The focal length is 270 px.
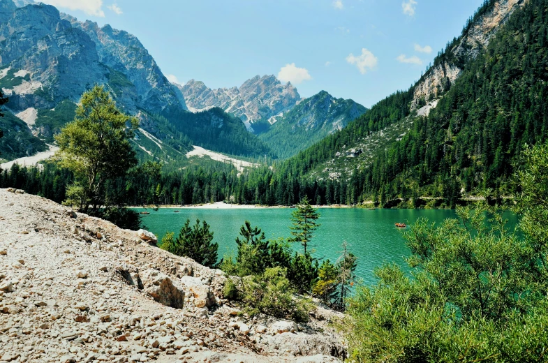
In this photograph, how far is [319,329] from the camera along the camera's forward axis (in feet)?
59.7

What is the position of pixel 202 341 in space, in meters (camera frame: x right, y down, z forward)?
(-2.55, 5.74, 9.72)

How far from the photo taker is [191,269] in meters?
18.8

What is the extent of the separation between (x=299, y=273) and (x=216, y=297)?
12.0m

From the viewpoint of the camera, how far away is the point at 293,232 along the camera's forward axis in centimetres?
3806

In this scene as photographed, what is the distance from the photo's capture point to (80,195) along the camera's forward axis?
3002 centimetres

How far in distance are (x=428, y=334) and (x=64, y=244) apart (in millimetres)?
16366

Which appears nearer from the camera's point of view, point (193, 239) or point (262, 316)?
point (262, 316)

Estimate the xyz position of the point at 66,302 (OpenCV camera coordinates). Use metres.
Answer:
(-6.97, 4.07, 9.12)

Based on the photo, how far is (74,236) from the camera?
15.3 meters

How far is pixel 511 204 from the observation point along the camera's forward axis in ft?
59.3

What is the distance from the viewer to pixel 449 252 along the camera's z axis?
59.9ft

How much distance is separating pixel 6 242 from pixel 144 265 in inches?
257

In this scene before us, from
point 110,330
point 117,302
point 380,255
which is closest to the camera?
point 110,330

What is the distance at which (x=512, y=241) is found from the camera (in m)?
16.8

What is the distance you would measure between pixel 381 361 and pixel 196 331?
7.53 m

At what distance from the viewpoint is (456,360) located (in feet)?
29.2

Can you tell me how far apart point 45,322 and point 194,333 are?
457cm

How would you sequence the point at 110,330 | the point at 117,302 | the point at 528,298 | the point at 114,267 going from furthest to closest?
the point at 528,298 > the point at 114,267 > the point at 117,302 > the point at 110,330

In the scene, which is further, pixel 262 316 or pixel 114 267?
pixel 262 316

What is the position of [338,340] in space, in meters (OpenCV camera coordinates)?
(4.15, 10.16, 17.34)

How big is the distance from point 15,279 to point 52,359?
4036 millimetres

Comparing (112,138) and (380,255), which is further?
(380,255)
